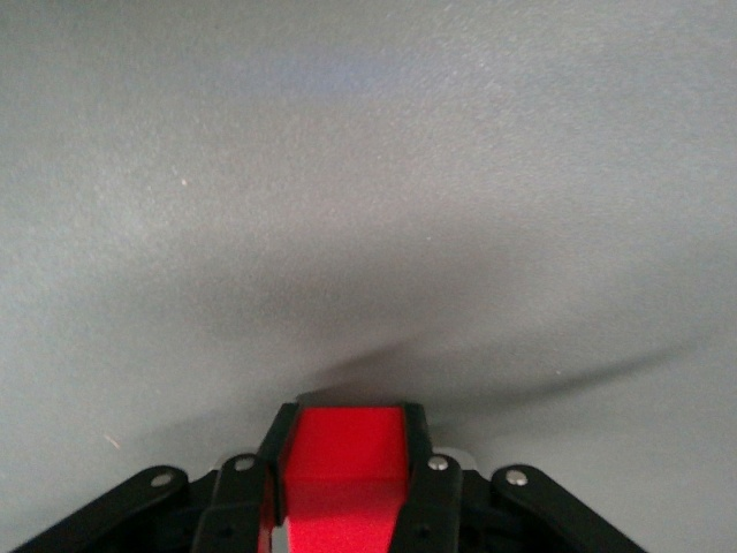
What's the range from the camera to the red cube seen at (343, 461)?
12.2 cm
Tell me how far it is between point (29, 383) and the red cube seen at (343, 461).
11.9 cm
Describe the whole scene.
A black gripper with silver screws reaches in from the bottom of the view, with a red block between its fingers. Beyond it is a plain grey surface with a few tiny specks and soft shadows. No other objects are on the surface.
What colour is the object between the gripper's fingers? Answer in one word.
Red
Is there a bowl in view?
No, there is no bowl in view.
Depth reading at point (29, 383)?
15.6 cm
